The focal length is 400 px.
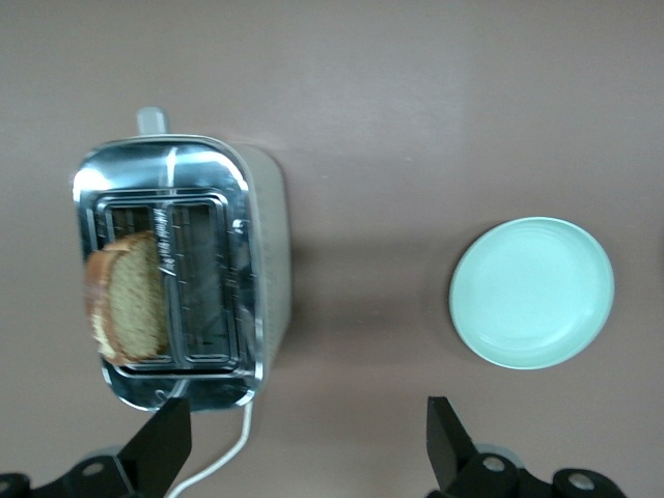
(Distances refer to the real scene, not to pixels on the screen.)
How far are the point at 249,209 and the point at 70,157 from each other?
1.072ft

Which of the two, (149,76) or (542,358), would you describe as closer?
(149,76)

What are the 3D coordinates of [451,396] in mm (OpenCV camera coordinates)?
(161, 198, 554)

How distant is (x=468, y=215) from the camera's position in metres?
0.505

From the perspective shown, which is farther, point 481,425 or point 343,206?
point 481,425

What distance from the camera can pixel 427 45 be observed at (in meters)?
0.467

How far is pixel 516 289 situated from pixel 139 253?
439 mm

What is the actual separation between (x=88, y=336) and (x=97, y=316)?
307mm

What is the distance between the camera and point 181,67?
481mm

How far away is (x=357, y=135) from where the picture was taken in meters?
0.490

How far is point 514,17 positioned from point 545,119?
0.122 meters

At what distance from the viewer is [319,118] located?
0.488 metres

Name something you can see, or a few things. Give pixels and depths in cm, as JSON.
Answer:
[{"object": "pale green plate", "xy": [530, 293], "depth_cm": 51.6}, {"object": "silver toaster", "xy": [265, 208], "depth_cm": 37.4}]

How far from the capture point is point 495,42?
463mm

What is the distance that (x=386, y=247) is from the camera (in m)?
0.516

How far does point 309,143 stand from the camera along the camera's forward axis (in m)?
0.494

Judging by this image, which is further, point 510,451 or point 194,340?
point 510,451

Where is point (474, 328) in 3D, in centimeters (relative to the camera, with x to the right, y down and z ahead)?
(18.1, 9.7, 52.2)
